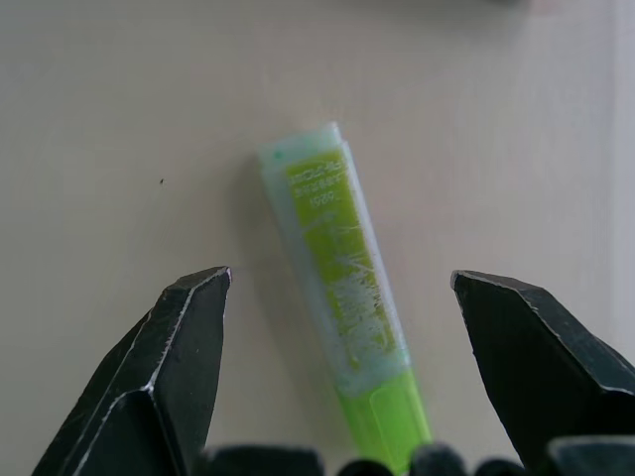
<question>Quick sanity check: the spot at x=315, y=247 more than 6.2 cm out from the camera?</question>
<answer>yes</answer>
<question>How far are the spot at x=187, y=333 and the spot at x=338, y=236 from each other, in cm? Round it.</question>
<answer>5 cm</answer>
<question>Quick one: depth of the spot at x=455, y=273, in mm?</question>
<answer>104 mm</answer>
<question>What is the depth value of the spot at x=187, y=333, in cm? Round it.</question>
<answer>7 cm</answer>
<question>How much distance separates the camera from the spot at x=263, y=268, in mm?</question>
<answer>120 mm</answer>
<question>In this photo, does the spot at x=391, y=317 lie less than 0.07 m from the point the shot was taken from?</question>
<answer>no</answer>
